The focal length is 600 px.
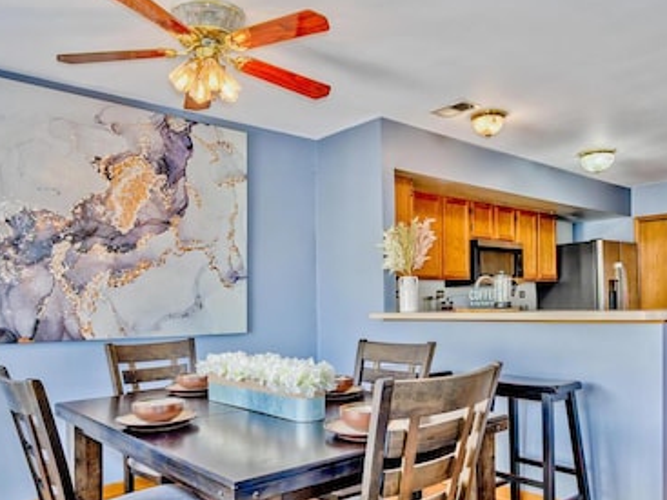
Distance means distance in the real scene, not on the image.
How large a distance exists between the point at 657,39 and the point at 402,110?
150cm

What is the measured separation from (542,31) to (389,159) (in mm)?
1475

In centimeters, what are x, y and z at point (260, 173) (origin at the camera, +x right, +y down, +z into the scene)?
(-50, -52, 421)

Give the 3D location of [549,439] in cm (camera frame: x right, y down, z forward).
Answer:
(100, 87, 264)

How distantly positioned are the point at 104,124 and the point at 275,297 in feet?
5.05

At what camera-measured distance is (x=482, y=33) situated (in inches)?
110

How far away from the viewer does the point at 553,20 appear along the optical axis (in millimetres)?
2682

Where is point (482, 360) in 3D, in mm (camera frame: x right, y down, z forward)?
(871, 650, 3403)

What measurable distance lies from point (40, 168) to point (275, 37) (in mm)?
1744

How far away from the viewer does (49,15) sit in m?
2.63

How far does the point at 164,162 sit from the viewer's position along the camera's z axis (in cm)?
372

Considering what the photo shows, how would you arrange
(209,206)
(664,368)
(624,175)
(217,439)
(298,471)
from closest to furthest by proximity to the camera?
(298,471), (217,439), (664,368), (209,206), (624,175)

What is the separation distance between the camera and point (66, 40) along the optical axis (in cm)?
287

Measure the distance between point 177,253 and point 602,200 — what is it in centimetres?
450

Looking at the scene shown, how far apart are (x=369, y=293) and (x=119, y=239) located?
1612 millimetres

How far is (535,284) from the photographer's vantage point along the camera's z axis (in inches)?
254

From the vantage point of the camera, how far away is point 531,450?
3156mm

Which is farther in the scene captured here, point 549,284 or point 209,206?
point 549,284

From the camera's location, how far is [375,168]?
4067 millimetres

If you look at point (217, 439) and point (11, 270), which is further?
point (11, 270)

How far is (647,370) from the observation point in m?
2.68

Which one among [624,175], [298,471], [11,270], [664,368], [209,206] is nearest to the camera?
[298,471]
